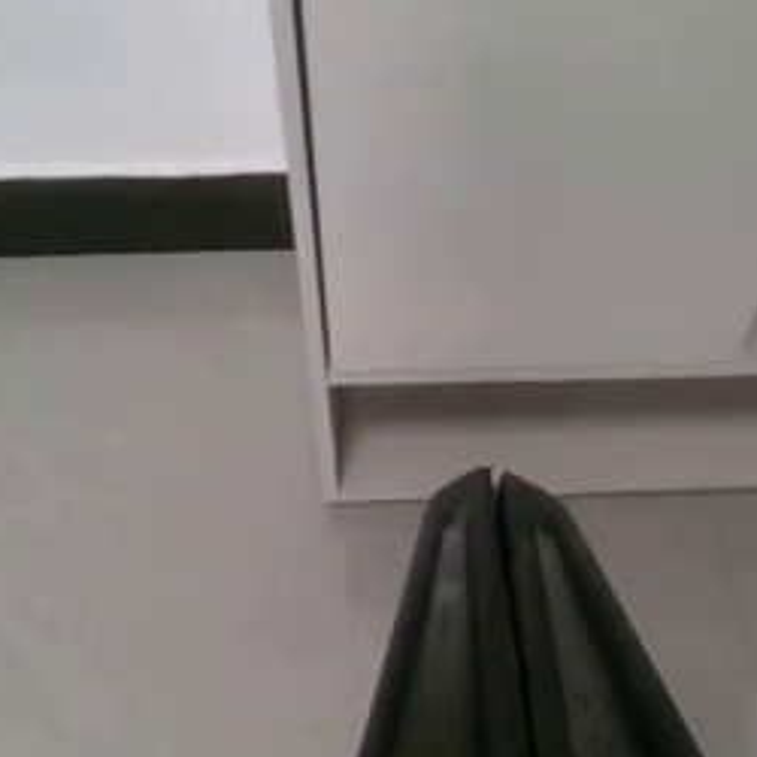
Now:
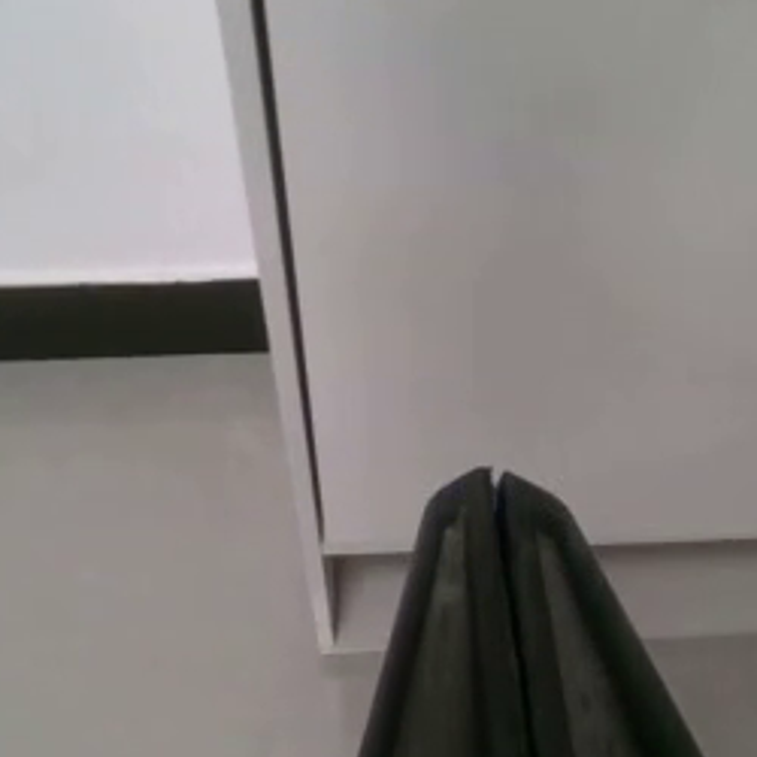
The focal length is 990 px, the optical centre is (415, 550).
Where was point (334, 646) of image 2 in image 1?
[339, 493]
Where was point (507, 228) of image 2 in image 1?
[494, 40]
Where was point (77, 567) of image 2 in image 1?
[104, 431]
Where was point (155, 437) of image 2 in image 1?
[175, 320]
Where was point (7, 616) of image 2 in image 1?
[41, 472]
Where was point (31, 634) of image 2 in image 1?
[64, 487]
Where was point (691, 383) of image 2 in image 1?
[657, 205]
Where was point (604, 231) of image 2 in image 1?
[576, 45]
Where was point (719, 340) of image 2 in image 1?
[679, 160]
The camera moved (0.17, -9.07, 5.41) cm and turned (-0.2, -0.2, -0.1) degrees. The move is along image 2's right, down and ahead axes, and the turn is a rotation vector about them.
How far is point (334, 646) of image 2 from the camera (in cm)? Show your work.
In image 1: (339, 493)
Lens distortion: small
With the camera's turn undone = (339, 493) rotated by (0.2, 0.2, 0.1) degrees = (343, 489)
Shift in y = 489 - 646 = -157 px
Pixels from centre = 489 - 550 = -61 px
Depth = (focal length * move down - pixels from centre * move ahead) / shift = (990 * (-9.07) - (-61) * 5.41) / (-157) = (-8979.3 - (-330.01)) / (-157) = -8649.29 / (-157) = 55.1 cm
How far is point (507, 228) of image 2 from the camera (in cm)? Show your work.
In image 1: (494, 40)
Lens distortion: small
With the camera's turn undone = (494, 40) rotated by (0.2, 0.2, 0.1) degrees = (499, 36)
Shift in y = 36 - 228 = -192 px
Pixels from centre = 36 - 550 = -514 px
Depth = (focal length * move down - pixels from centre * move ahead) / shift = (990 * (-9.07) - (-514) * 5.41) / (-192) = (-8979.3 - (-2780.74)) / (-192) = -6198.56 / (-192) = 32.3 cm
